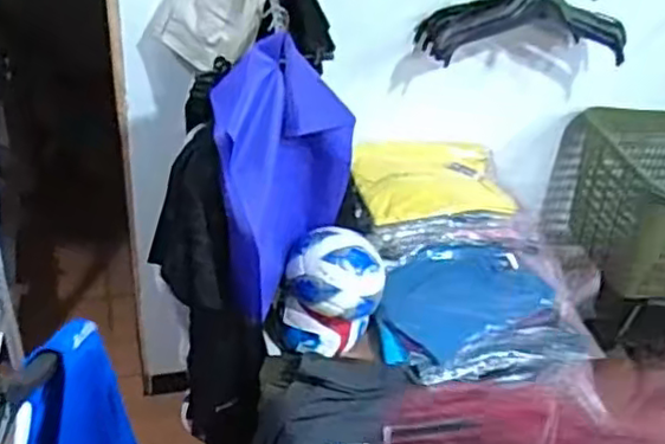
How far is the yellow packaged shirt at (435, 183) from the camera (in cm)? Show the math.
Edges: (354, 182), (494, 172)
Actual size ~ 32.4 cm
Size in the image = sqrt((494 - 354)**2 + (182 - 172)**2) = 140 px
Focal length ~ 750 px
Depth = focal length * actual size / size in the image = 750 * 32.4 / 140 = 173.6 cm
